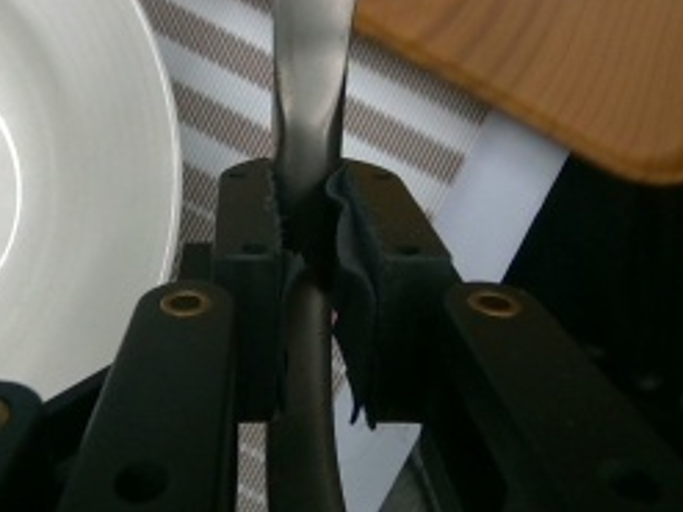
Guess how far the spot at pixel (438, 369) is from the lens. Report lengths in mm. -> ~82 mm
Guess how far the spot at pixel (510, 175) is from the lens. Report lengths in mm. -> ~211 mm
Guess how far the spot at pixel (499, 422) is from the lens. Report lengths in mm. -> ~63 mm
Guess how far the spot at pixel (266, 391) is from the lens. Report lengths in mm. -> ~84 mm
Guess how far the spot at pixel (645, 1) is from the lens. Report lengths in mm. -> ~216 mm
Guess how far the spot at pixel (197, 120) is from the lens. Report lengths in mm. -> ~196 mm
